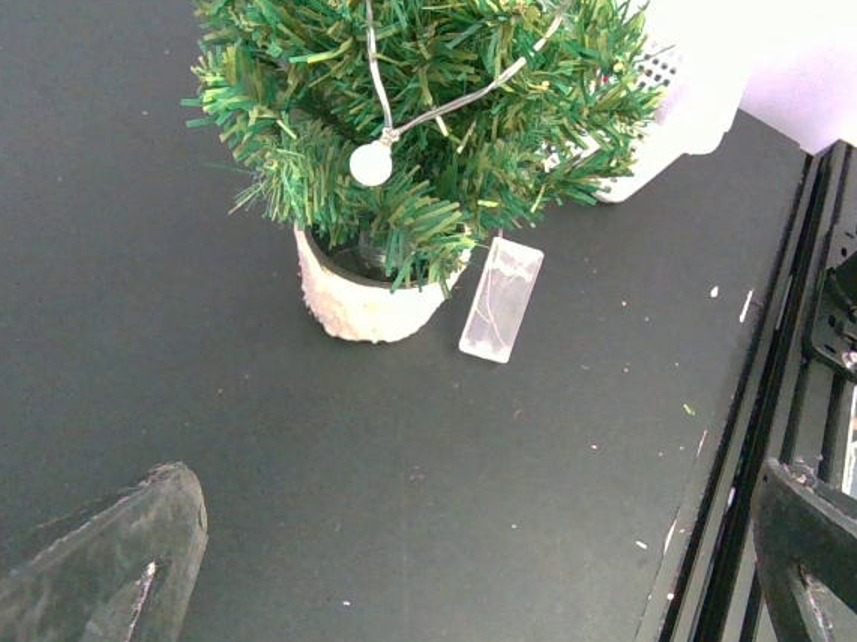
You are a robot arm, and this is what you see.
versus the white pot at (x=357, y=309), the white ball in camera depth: closer
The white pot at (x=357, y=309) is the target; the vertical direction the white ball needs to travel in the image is down.
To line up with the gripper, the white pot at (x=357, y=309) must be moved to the right in this image.
